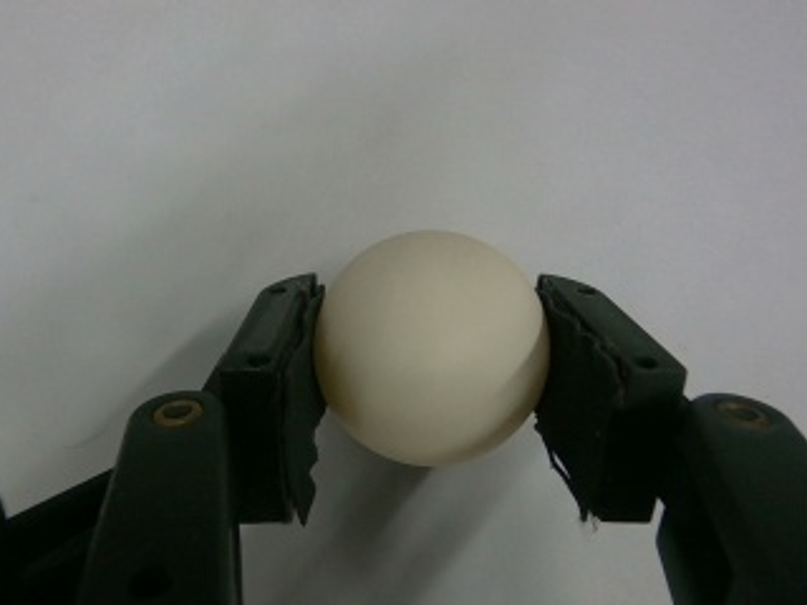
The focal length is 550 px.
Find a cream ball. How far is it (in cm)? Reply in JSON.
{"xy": [429, 349], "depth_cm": 6.9}
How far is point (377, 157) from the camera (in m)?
0.138
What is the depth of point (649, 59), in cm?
15.5
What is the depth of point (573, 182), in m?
0.141
